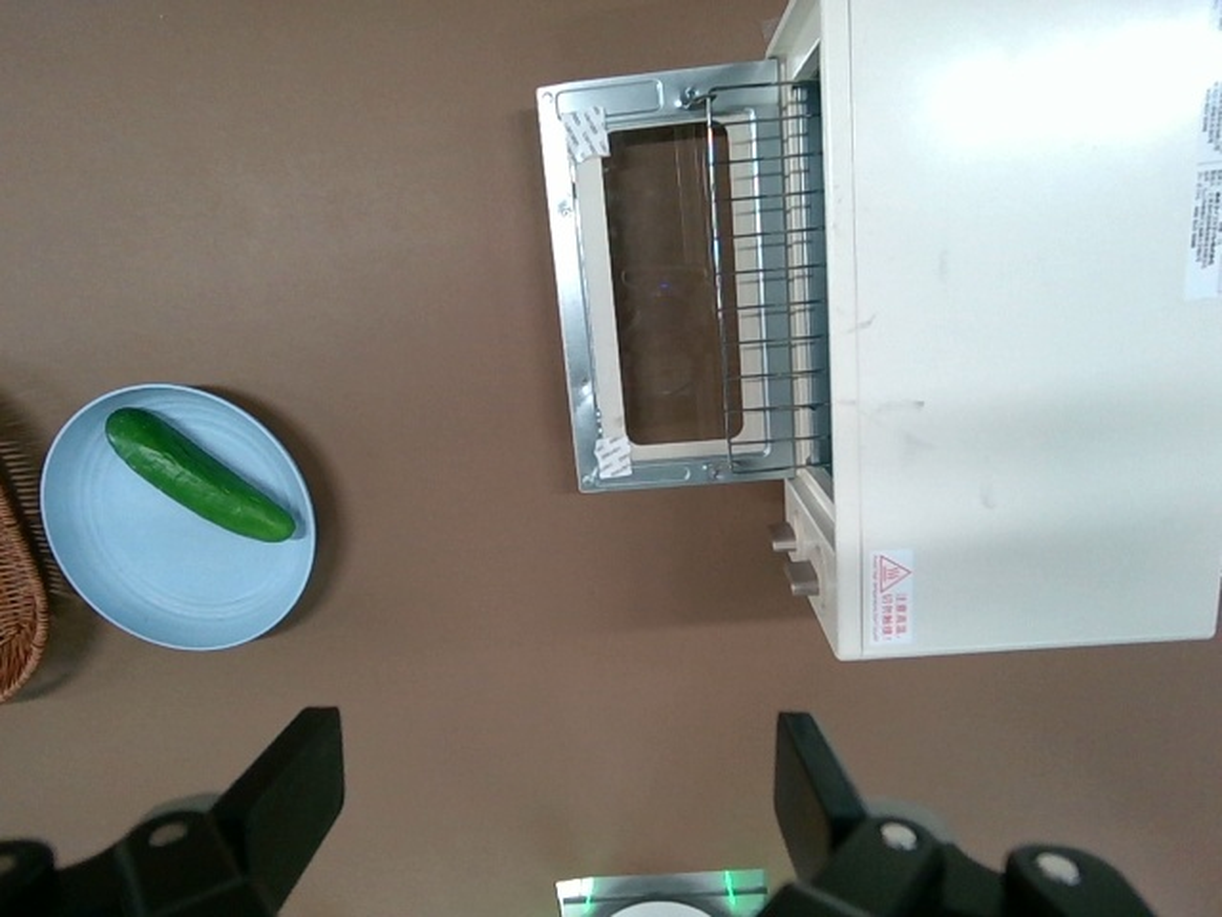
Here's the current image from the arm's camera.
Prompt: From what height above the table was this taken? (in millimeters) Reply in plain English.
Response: The camera is at 575 mm.

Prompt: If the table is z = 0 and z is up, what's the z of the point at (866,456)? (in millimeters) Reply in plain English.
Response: Its height is 207 mm.

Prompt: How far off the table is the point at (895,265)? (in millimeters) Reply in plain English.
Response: It's 208 mm up.

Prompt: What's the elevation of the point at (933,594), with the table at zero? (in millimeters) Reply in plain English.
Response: It's 208 mm up.

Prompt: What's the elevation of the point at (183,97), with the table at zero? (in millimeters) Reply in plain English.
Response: It's 0 mm up.

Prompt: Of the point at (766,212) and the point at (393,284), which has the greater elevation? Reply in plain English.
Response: The point at (766,212) is higher.

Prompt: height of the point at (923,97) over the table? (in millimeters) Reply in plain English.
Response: It's 208 mm up.

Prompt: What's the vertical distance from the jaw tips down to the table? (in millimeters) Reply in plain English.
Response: The tips are 438 mm up.

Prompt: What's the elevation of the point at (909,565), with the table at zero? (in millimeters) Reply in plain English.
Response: It's 208 mm up.

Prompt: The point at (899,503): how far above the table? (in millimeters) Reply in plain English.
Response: Its height is 208 mm.

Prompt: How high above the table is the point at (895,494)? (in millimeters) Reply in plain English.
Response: It's 208 mm up.

